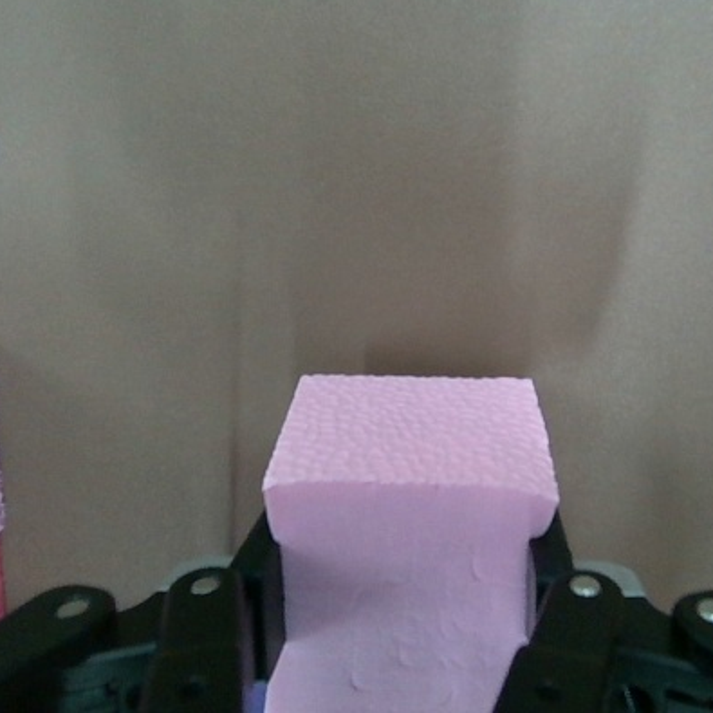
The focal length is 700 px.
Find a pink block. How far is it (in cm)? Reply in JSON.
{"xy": [408, 486], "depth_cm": 12.9}
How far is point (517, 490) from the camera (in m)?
0.132
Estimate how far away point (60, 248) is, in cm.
18.7
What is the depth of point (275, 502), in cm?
13.0
